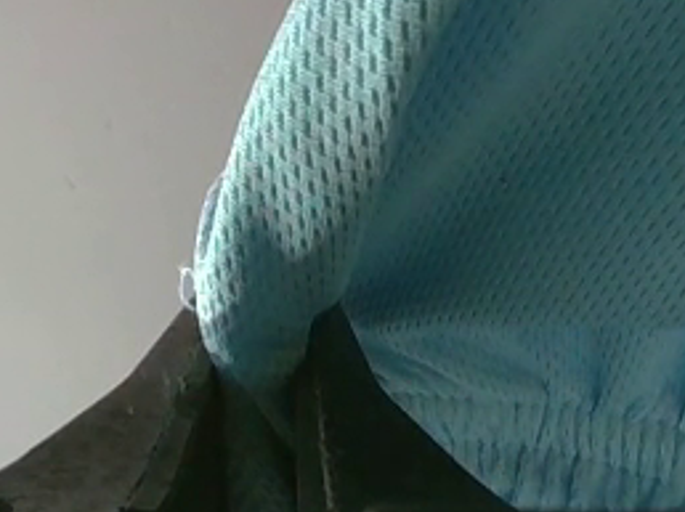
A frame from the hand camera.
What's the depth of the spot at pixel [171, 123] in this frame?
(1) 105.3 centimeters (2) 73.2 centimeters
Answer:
(2) 73.2 centimeters
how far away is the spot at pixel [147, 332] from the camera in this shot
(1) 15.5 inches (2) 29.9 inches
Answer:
(2) 29.9 inches
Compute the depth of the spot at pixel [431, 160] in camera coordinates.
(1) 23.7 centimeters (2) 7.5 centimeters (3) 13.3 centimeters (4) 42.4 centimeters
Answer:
(3) 13.3 centimeters
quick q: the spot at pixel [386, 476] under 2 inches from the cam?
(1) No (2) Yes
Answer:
(1) No
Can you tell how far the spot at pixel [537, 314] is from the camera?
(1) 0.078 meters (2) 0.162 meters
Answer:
(2) 0.162 meters
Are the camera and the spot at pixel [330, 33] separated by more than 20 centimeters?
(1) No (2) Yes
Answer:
(1) No
